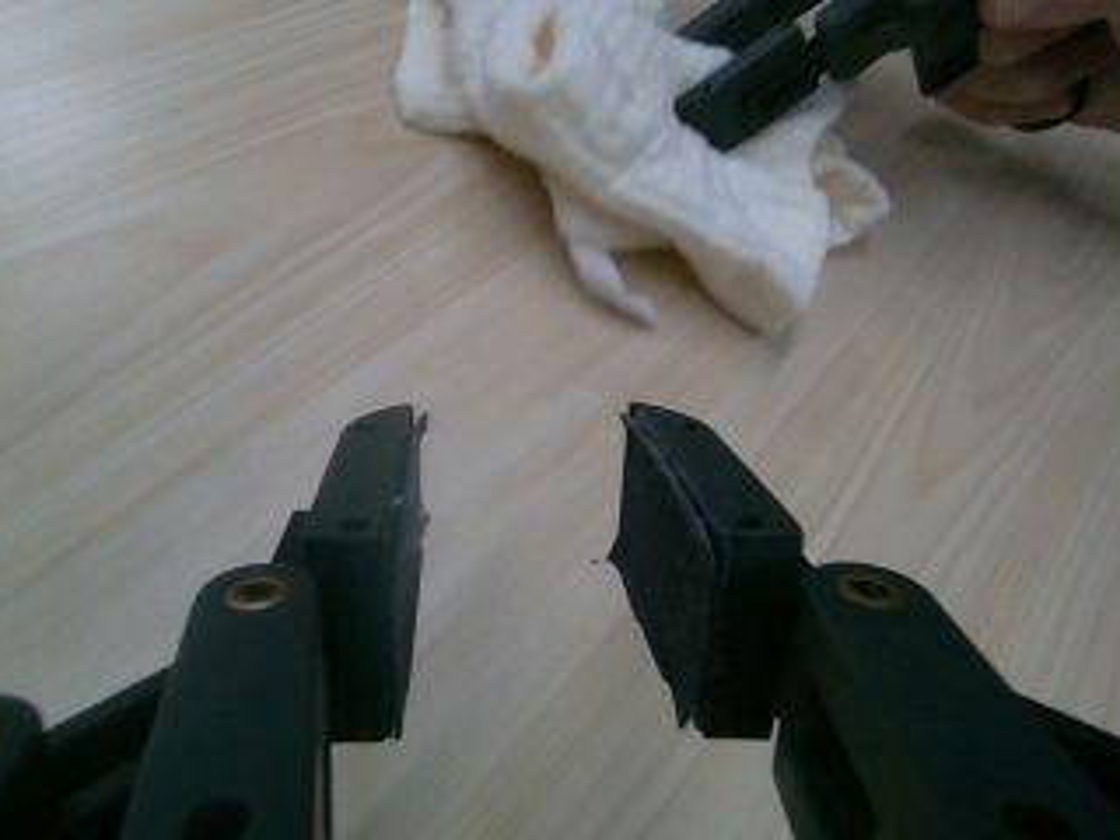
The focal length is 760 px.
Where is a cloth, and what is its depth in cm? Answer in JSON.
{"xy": [554, 78], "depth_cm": 19.8}
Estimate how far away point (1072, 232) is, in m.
0.272
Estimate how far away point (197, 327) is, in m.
0.179
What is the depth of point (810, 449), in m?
0.194
